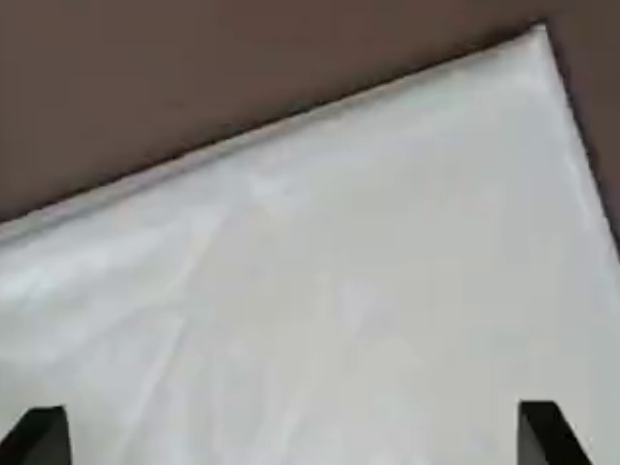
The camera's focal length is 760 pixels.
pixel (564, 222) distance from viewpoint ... 39.9 cm
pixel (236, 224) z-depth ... 40.3 cm
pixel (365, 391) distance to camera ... 42.6 cm
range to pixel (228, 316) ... 41.7 cm
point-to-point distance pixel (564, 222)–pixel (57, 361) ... 28.2 cm
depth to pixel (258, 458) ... 43.8 cm
